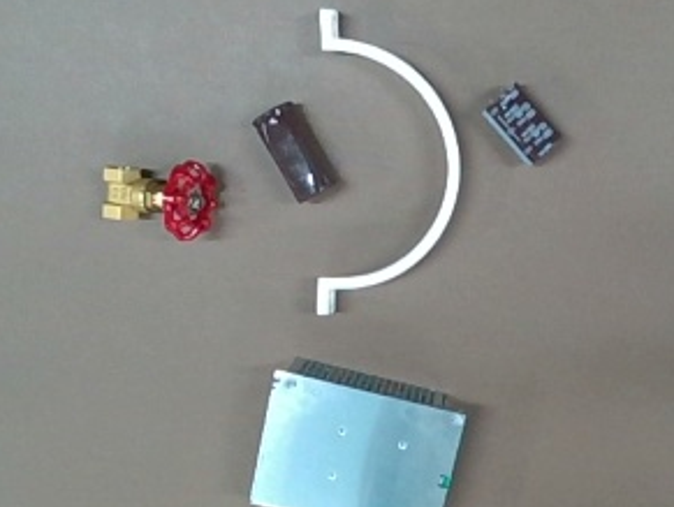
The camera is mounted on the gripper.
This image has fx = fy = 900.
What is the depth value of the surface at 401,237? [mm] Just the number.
612
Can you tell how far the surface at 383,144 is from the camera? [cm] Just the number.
60.5
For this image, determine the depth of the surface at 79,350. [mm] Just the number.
660
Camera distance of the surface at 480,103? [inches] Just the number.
23.2
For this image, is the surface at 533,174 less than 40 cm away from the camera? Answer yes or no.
no
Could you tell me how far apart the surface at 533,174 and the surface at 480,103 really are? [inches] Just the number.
2.3
